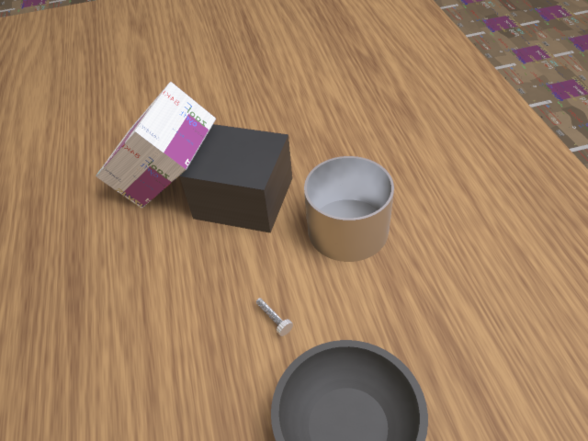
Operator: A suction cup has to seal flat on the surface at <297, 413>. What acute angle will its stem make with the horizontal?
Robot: 48°.
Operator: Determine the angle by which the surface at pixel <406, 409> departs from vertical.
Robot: 36°.
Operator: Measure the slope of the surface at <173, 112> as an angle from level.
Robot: 44°.
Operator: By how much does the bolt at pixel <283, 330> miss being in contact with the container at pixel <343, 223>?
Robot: 2.4 inches.
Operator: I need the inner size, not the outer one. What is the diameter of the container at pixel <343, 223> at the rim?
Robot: 2.4 inches.
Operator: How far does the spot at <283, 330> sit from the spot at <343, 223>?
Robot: 3.3 inches.
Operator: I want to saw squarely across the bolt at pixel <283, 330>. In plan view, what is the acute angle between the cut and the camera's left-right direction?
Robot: 36°.
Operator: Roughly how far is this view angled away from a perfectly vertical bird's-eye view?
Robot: 41°.
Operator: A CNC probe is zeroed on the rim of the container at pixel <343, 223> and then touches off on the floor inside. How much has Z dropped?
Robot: 1.8 inches.
